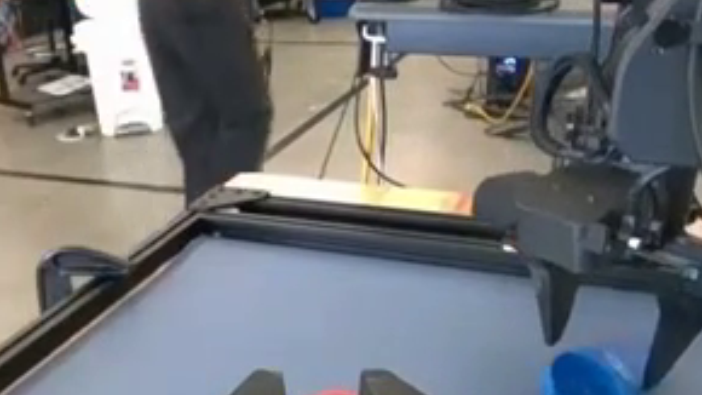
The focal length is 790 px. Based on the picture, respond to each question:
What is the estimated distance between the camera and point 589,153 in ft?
1.527

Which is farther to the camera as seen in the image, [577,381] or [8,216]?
[8,216]

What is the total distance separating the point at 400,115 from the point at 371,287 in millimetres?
3749

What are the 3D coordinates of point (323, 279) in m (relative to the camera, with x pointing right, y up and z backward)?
(-0.025, -0.069, -0.651)

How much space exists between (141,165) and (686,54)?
3393 millimetres

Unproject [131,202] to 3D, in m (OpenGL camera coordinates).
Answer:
(-0.903, -0.019, -3.146)

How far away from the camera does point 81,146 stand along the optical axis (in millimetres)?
3881

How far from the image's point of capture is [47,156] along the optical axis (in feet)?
12.345

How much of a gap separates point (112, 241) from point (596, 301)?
2.435m

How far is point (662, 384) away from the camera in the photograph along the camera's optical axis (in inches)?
20.18

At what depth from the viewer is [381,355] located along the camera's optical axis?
541 millimetres

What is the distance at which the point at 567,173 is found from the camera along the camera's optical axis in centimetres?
46.6

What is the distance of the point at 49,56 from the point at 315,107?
1.929 metres

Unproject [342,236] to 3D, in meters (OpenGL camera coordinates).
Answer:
(-0.010, -0.035, -0.699)

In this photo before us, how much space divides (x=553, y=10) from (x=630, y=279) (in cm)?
53.2

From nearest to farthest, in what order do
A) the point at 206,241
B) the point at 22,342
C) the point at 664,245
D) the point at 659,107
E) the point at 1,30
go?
the point at 659,107 → the point at 664,245 → the point at 22,342 → the point at 206,241 → the point at 1,30

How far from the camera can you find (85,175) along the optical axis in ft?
11.404

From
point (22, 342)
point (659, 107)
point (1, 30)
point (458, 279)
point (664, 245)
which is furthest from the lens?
point (1, 30)

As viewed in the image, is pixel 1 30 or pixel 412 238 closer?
pixel 412 238

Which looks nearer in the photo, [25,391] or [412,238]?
[25,391]

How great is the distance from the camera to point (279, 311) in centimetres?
60.1

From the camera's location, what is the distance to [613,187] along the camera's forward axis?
435 millimetres

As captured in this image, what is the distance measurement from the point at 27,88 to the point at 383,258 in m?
4.651
